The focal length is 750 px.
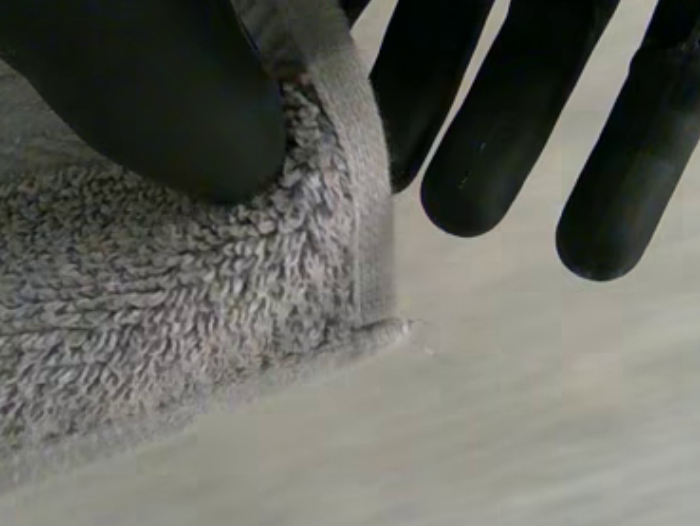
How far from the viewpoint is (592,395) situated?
61.6 centimetres

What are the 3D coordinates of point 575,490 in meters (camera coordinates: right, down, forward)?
(0.193, 0.195, 0.633)

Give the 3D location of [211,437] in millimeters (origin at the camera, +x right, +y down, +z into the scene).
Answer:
(-106, 134, 579)

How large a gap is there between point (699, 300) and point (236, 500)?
410 mm

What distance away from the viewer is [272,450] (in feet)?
1.929

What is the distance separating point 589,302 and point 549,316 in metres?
0.035

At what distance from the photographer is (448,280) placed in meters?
0.577

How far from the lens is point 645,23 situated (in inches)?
21.75

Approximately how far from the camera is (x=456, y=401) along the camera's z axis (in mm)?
600

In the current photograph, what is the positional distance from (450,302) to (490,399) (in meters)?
0.090

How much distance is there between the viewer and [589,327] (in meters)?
0.602

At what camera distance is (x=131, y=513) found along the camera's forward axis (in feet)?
1.913

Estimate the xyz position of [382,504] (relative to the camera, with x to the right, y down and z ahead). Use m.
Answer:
(0.027, 0.197, 0.611)

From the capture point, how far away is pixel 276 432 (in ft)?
1.919

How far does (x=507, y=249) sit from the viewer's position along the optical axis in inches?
22.77

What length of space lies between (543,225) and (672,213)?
0.356ft

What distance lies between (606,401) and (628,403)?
21mm

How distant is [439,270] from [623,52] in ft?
0.709
